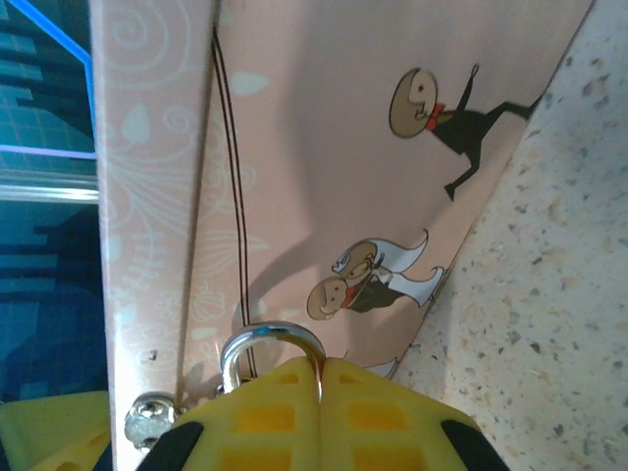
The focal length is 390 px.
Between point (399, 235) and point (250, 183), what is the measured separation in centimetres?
3.9

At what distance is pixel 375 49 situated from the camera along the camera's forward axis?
0.064 metres

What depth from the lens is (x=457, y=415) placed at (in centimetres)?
6.5

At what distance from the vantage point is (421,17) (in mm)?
63

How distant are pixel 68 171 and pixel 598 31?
824mm

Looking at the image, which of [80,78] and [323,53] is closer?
[323,53]

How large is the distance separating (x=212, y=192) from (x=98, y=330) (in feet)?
2.293

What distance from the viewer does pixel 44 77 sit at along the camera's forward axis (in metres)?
0.532

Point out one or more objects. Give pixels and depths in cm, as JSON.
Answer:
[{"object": "key", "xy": [319, 381], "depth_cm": 8.1}]

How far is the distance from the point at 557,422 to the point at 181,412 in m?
0.091

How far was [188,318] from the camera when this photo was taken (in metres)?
0.084

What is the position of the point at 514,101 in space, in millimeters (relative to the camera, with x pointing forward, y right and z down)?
(81, 42, -29)

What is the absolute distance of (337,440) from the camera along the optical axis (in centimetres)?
5.9

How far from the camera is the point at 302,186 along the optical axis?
0.073 metres

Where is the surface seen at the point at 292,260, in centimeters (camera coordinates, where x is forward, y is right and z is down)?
(8.4, -0.5, 0.5)

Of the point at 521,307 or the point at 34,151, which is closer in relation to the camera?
the point at 521,307

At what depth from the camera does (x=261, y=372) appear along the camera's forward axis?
4.01 inches

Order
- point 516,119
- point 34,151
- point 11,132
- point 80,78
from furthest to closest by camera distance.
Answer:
point 34,151 → point 11,132 → point 80,78 → point 516,119
